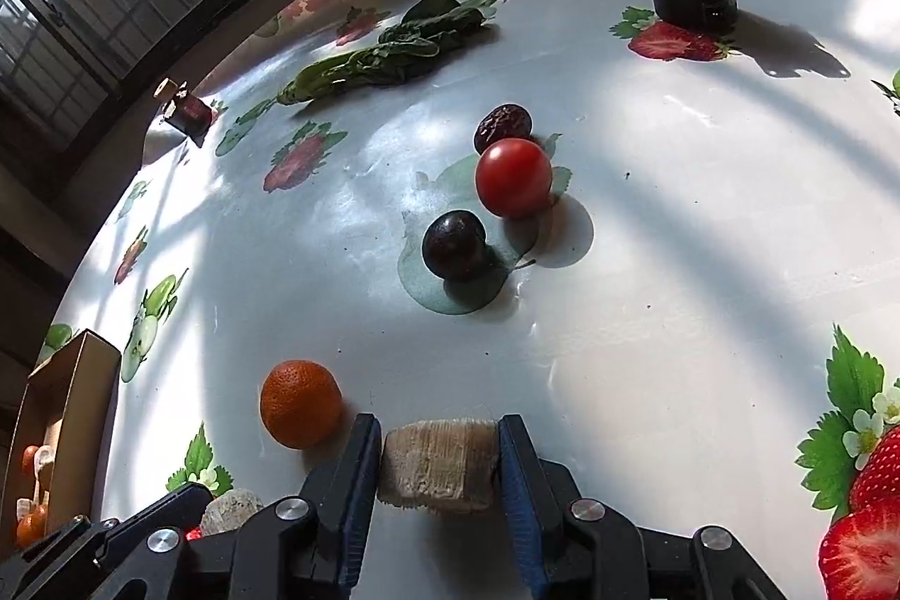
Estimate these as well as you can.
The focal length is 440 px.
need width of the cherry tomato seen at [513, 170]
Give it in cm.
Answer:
2.8 cm
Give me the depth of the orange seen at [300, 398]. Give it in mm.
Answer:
140 mm
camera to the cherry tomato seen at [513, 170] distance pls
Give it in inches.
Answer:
5.9 in
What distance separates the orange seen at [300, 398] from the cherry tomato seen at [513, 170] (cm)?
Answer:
10.9 cm
